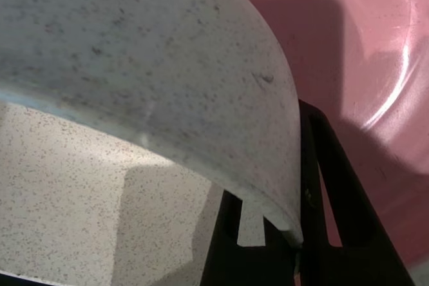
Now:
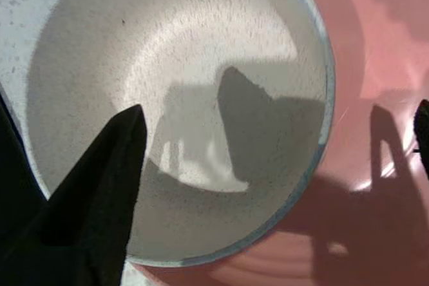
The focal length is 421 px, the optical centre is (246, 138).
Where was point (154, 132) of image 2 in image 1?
hidden
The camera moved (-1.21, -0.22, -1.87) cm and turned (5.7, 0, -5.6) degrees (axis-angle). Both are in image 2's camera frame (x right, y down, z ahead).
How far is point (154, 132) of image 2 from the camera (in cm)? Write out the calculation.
Same point in image 1: hidden, so can't triangulate
Estimated depth ≈ 18.9 cm
